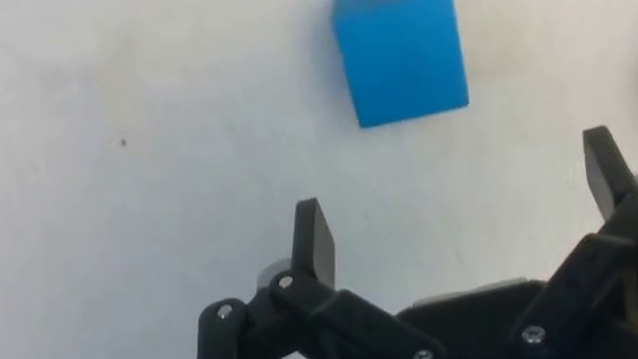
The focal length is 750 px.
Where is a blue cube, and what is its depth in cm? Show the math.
Pixel: (393, 21)
Edge pixels: (343, 56), (457, 33)
Apparent size = sqrt((457 - 343)**2 + (56 - 33)**2) = 116 px
Actual size ~ 4.6 cm
Depth = focal length * actual size / apparent size = 750 * 4.6 / 116 = 29.7 cm
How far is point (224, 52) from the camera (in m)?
0.360
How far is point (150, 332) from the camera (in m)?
0.462
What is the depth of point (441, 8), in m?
0.294
